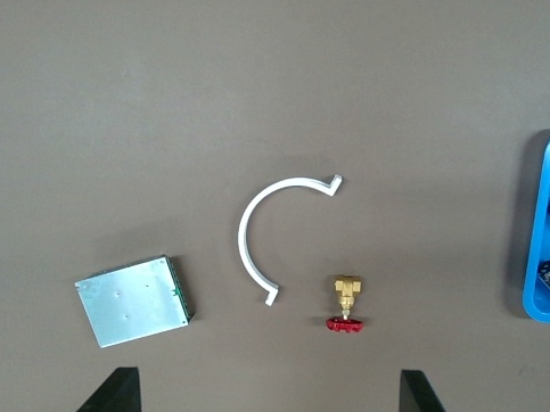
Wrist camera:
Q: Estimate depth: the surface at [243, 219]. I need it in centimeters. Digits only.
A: 58.8
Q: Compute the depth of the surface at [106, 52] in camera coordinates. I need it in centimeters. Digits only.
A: 59.2
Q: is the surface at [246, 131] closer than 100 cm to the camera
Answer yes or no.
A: Yes
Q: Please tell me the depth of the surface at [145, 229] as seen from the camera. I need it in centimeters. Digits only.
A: 62.0
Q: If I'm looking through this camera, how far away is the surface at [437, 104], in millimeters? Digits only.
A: 575
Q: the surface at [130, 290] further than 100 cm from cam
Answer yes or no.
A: No
